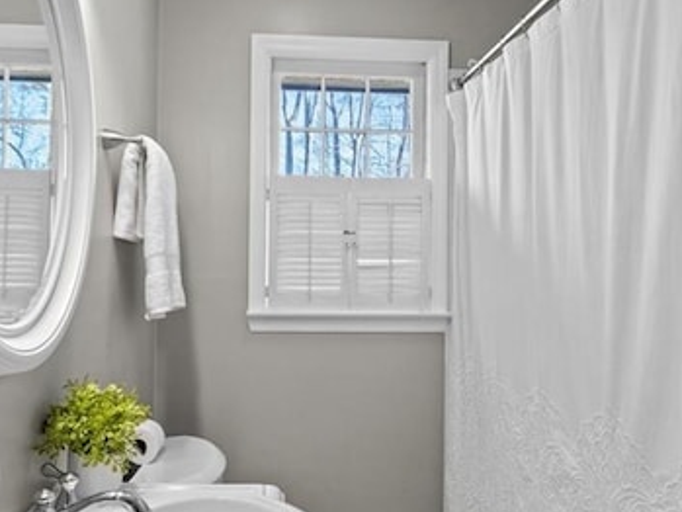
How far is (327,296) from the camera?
85.1 inches

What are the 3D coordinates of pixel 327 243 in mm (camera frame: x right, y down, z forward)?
(-59, -43, 2175)

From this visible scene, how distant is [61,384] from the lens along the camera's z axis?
1.09m

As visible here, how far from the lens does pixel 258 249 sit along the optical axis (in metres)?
2.13

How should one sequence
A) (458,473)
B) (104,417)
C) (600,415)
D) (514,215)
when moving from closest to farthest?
(104,417), (600,415), (514,215), (458,473)

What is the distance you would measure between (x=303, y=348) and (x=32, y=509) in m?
1.29

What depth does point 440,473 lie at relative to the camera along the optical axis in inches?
86.5

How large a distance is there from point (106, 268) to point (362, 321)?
103 centimetres

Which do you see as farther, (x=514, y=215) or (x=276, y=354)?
(x=276, y=354)

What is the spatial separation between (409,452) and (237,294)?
0.88 meters

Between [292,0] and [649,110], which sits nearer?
[649,110]

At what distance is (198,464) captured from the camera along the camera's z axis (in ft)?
5.67

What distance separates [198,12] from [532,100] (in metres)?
1.26

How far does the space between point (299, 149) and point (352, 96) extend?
0.98ft

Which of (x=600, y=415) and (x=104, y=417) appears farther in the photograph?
(x=600, y=415)

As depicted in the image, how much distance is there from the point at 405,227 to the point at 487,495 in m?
0.97

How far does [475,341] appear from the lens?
1958 millimetres

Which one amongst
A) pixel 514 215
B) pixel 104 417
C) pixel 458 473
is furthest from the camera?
pixel 458 473

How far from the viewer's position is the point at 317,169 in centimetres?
222

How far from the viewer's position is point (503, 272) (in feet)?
5.82

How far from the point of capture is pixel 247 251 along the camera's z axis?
6.99ft

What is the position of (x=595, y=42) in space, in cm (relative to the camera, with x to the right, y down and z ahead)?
(53, -45, 132)

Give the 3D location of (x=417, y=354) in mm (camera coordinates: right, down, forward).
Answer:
(278, 376, 2204)
